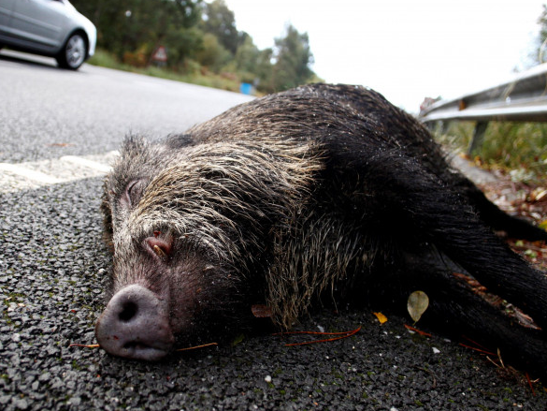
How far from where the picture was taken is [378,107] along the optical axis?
10.6 ft

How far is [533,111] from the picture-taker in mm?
3983

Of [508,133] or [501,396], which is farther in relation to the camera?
[508,133]

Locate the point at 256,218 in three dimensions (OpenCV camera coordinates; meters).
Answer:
(-0.08, 0.06, 2.14)

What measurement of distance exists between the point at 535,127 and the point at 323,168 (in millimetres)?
4780

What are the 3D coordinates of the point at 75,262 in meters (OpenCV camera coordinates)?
(-0.86, 0.25, 1.97)

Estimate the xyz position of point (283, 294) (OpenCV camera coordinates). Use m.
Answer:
(0.04, 0.39, 2.08)

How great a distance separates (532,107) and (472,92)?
177 cm

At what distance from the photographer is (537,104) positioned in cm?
412

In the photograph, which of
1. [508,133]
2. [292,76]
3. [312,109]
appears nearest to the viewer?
[312,109]

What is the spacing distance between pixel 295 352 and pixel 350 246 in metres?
0.89

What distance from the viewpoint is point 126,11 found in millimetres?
29293

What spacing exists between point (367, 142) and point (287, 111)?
21.7 inches

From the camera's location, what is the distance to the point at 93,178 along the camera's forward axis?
3180 mm

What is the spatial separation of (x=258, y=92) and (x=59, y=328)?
40.7m

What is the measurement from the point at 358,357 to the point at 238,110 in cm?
188

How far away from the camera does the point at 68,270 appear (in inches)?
74.2

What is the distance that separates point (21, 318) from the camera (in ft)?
4.84

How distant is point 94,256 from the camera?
2102mm

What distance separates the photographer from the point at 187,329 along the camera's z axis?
1.59m

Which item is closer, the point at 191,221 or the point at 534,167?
the point at 191,221

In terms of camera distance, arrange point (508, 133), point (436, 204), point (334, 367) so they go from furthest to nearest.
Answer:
1. point (508, 133)
2. point (436, 204)
3. point (334, 367)

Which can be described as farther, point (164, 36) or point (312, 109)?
point (164, 36)
